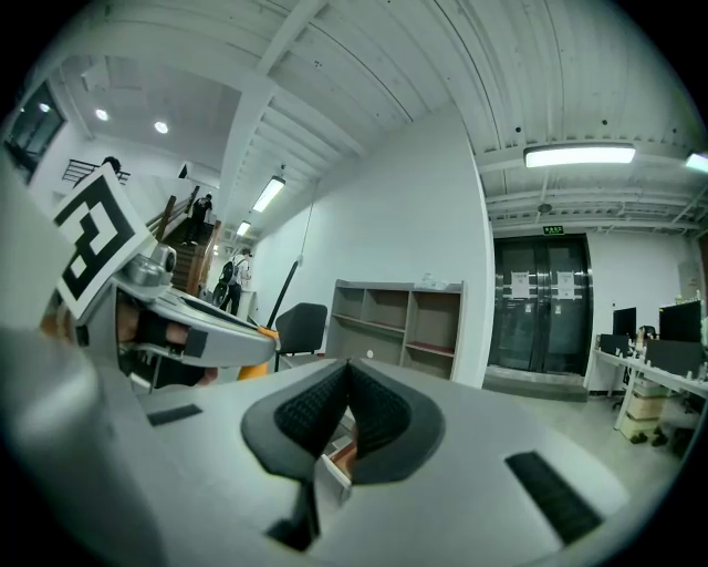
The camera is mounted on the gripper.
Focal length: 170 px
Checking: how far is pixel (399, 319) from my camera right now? 96.3 centimeters
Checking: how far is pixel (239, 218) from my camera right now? 387.2 centimeters
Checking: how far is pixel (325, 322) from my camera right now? 141.9 centimeters
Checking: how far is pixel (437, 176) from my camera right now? 93.4 centimeters
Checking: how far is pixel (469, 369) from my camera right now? 63.6 centimeters
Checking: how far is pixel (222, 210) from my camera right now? 302.8 centimeters
